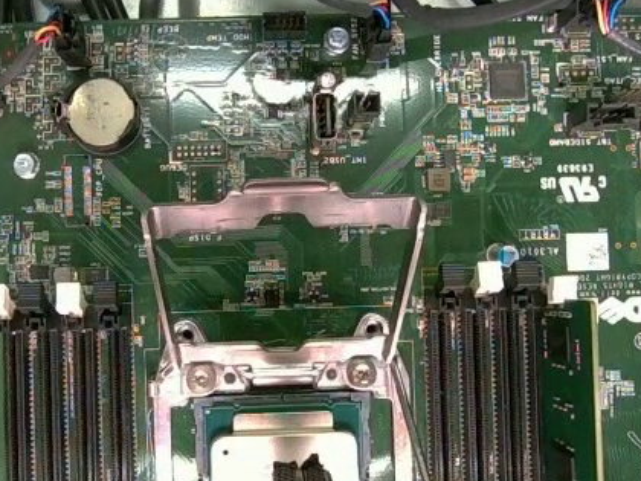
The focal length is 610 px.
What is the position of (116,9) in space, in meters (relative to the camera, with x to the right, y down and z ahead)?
(-0.066, -0.074, 0.193)

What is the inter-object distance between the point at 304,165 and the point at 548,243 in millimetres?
78

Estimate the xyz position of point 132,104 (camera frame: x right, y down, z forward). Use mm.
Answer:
(-55, -39, 174)

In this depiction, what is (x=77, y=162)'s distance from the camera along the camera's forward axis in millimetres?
177

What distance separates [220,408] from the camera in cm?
16.7

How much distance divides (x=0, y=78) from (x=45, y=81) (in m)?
0.017

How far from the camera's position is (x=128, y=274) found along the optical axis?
0.575 ft

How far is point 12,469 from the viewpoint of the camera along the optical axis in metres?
0.163

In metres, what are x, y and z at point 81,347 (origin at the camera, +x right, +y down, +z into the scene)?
(-0.069, 0.031, 0.168)

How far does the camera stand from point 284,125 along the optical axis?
7.26 inches

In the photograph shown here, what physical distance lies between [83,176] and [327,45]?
83 millimetres

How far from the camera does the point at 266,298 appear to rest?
0.179 meters

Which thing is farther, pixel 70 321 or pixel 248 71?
pixel 248 71

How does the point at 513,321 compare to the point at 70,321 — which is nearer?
the point at 70,321

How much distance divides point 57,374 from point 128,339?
2.3cm

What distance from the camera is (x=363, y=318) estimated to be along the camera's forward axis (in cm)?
18.1

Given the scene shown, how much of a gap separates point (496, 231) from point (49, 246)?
5.29 inches

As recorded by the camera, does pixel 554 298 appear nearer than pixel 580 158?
Yes

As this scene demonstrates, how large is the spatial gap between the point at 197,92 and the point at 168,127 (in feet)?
0.045

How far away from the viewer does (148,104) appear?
0.593 feet

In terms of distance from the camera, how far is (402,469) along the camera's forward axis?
177mm
